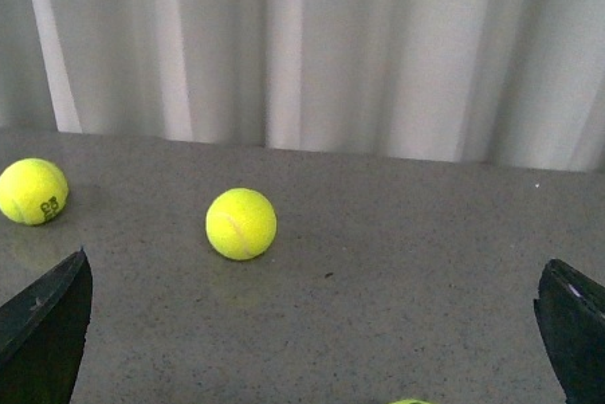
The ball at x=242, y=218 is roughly 7 centimeters across.
